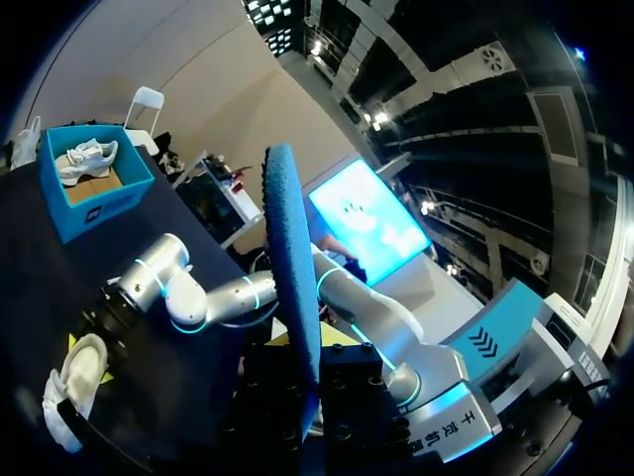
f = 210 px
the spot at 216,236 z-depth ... 173 cm
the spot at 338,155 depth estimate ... 210 cm
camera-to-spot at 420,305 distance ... 261 cm
